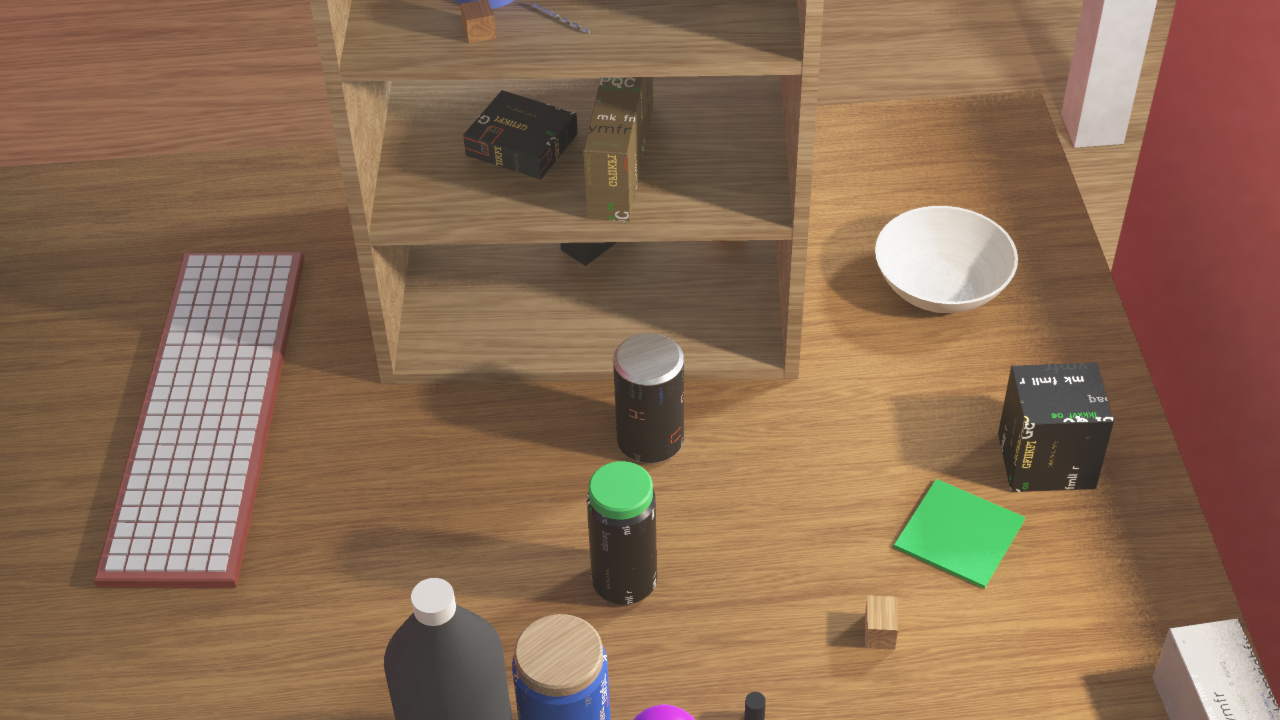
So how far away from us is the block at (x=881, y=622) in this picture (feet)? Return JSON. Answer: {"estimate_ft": 5.2}
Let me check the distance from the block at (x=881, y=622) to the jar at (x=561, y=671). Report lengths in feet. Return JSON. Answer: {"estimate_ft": 1.1}
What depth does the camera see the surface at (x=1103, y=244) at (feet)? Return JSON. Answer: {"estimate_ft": 10.5}
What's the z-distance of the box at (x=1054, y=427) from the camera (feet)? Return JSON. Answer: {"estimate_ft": 5.4}
